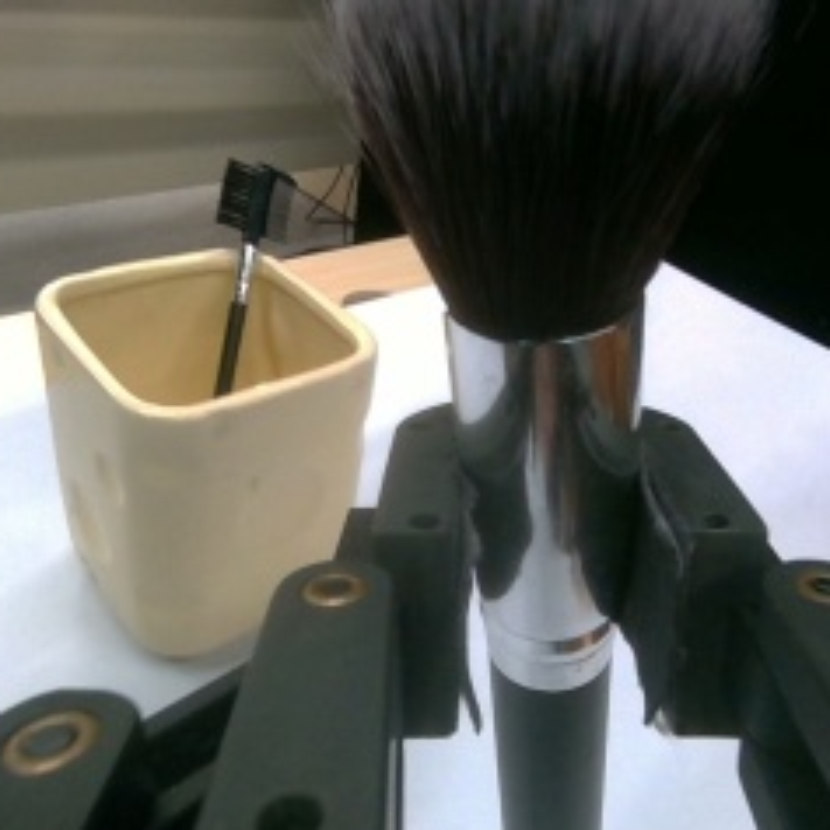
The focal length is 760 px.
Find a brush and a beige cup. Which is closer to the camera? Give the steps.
Brush: at (541, 110), depth ≈ 6.1 cm
Beige cup: at (211, 481), depth ≈ 20.8 cm
Depths: 6.1 < 20.8
Closer to the camera: brush
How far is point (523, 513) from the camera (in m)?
0.084
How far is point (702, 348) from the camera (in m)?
0.525
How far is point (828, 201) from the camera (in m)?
1.023
